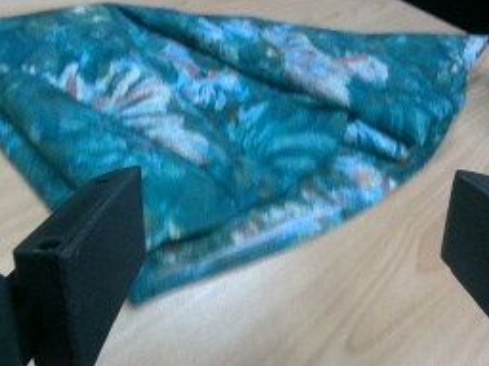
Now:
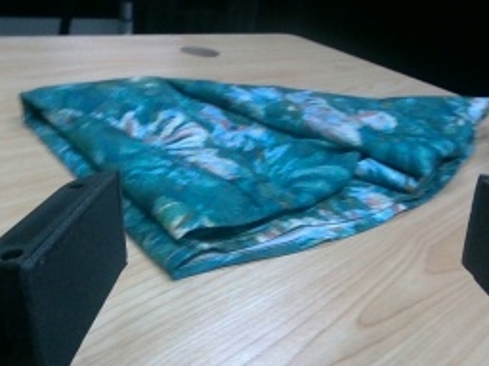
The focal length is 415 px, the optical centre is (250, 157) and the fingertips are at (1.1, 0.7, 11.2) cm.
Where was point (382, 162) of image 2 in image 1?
[373, 126]
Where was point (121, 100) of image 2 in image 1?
[61, 45]
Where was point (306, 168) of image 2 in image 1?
[288, 136]
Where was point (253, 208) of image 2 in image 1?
[227, 203]
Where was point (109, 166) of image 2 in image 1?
[48, 148]
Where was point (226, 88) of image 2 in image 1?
[192, 21]
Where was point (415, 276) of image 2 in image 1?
[407, 276]
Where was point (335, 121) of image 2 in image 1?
[320, 71]
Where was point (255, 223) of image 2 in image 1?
[229, 219]
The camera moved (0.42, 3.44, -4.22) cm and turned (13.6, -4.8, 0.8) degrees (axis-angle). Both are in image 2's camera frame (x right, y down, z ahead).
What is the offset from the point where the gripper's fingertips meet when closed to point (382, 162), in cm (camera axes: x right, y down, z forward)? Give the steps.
In image 1: (373, 126)
Lens distortion: small
Corrected for the turn = (373, 126) rotated by (-13.6, 4.8, -0.8) degrees = (414, 224)
Parallax in y = 224 - 162 = 62 px
Pixels from centre = 224 - 157 = 67 px
Depth = (focal length · move down - pixels from centre · move ahead) / parallax = (415 · 3.44 - 67 · (-4.22)) / 62 = (1427.6 - (-282.74)) / 62 = 1710.34 / 62 = 27.6 cm
Right of the camera = (x - centre x) · depth / focal length = (382 - 250) · 27.6 / 415 = 8.8 cm
Down from the camera = (y - centre y) · depth / focal length = (162 - 157) · 27.6 / 415 = 0.3 cm
Offset = (right, down, depth) - fingertips = (8.8, 0.3, 27.6) - (1.1, 0.7, 11.2) = (7.7, -0.4, 16.4) cm
Would closing now pinch that exact spot? no
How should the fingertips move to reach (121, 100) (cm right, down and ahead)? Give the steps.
In image 1: (61, 45)
Lens distortion: small
Corrected for the turn = (61, 45) rotated by (-13.6, 4.8, -0.8) degrees = (106, 150)
Parallax in y = 150 - 100 = 50 px
Pixels from centre = 150 - 157 = -7 px
Depth = (focal length · move down - pixels from centre · move ahead) / parallax = (415 · 3.44 - (-7) · (-4.22)) / 50 = (1427.6 - 29.54) / 50 = 1398.06 / 50 = 28.0 cm
Right of the camera = (x - centre x) · depth / focal length = (121 - 250) · 28.0 / 415 = -8.7 cm
Down from the camera = (y - centre y) · depth / focal length = (100 - 157) · 28.0 / 415 = -3.8 cm
Offset = (right, down, depth) - fingertips = (-8.7, -3.8, 28.0) - (1.1, 0.7, 11.2) = (-9.8, -4.5, 16.8) cm
Would closing now pinch that exact spot? no
